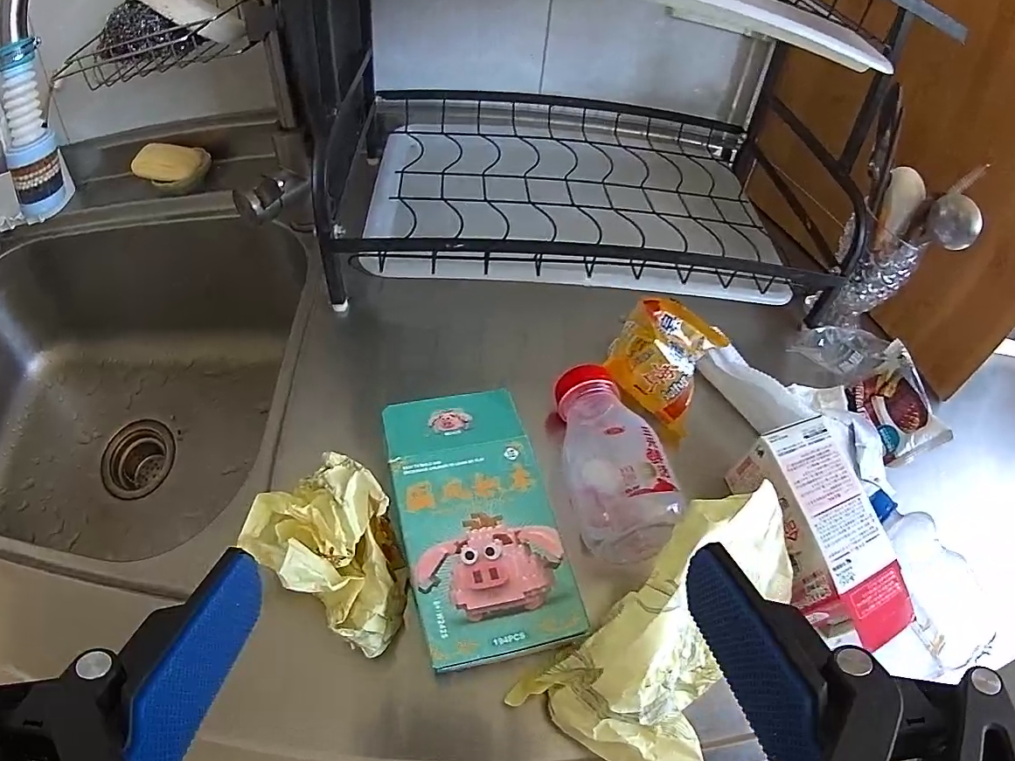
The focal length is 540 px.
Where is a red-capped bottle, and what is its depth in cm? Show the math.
Pixel: (612, 468)
Edges: (566, 483), (664, 451)
Span in the image = √((664 − 566)² + (483 − 451)²) = 103 px
True span ≈ 5.7 cm
Depth = focal length × true span ÷ span in the image = 540 × 5.7 ÷ 103 = 29.9 cm
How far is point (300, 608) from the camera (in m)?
0.28
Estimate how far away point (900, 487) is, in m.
0.34
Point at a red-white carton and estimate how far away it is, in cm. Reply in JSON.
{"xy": [826, 529], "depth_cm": 25.5}
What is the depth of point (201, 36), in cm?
29.8
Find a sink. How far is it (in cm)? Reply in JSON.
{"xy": [76, 398], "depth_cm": 59.9}
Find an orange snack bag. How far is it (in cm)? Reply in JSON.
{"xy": [660, 359], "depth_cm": 31.9}
